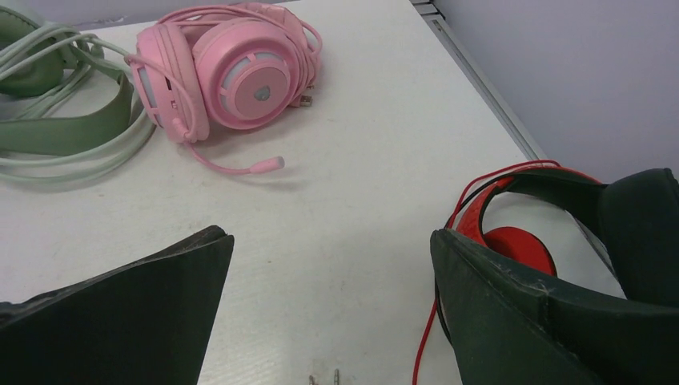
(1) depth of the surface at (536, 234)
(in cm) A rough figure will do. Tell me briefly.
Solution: Estimated at 31 cm.
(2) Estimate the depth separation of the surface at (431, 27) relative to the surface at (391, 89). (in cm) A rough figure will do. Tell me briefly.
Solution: Estimated 9 cm.
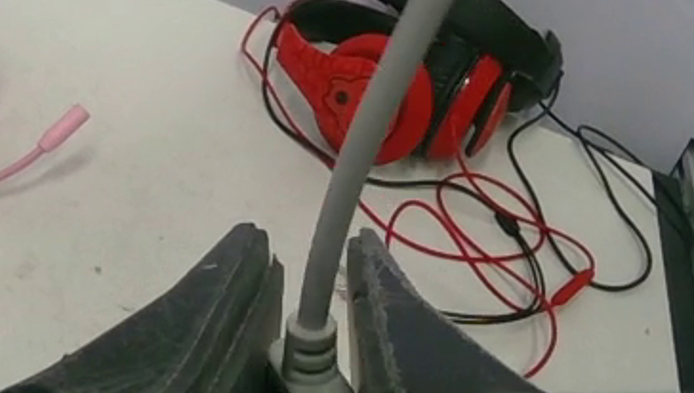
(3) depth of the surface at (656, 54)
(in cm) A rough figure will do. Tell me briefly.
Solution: Estimated at 69 cm.
